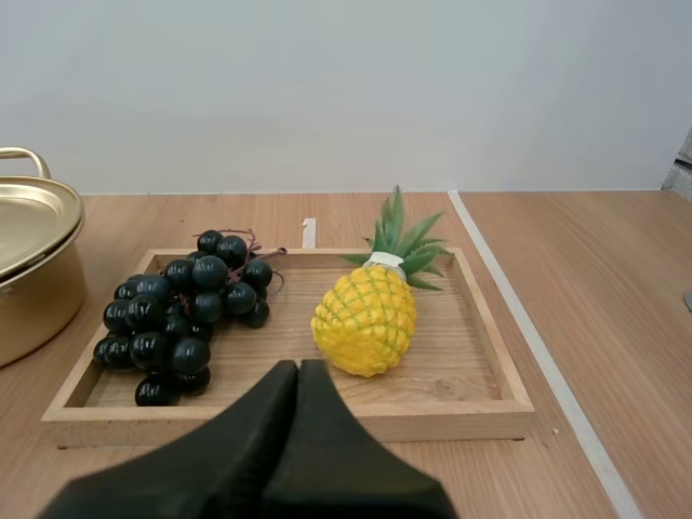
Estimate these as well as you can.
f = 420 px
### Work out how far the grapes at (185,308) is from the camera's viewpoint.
26.6 cm

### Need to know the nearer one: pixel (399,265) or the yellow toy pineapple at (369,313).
the yellow toy pineapple at (369,313)

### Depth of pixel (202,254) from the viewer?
29.5 cm

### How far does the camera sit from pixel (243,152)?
45.4 cm

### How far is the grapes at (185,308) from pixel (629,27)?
47.0 cm

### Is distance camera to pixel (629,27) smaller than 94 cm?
yes

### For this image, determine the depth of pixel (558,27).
39.4 cm

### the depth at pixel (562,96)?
43.2 cm

